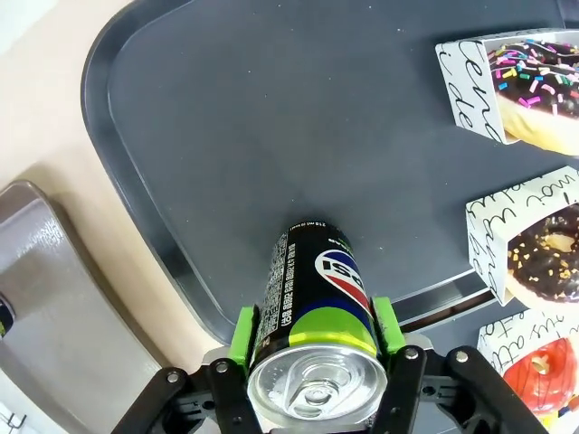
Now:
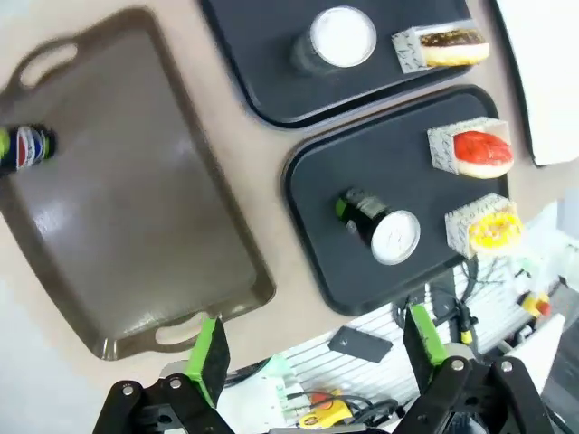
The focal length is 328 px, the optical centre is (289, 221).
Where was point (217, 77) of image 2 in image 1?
[162, 280]
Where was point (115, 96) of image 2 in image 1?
[49, 283]
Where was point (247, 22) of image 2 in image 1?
[192, 200]
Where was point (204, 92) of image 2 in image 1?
[150, 296]
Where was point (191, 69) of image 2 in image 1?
[125, 266]
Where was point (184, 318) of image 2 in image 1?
out of view
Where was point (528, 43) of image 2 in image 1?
out of view
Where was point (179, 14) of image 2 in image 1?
[89, 182]
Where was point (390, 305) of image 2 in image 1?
hidden
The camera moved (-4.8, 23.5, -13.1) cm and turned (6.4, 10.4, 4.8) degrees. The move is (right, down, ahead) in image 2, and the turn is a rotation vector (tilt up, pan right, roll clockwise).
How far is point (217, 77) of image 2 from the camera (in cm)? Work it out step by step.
In image 1: (162, 280)
Lens distortion: too large to triangulate
Estimated depth: about 33.1 cm
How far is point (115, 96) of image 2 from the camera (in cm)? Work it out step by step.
In image 1: (49, 283)
Lens distortion: too large to triangulate
Estimated depth: about 31.1 cm
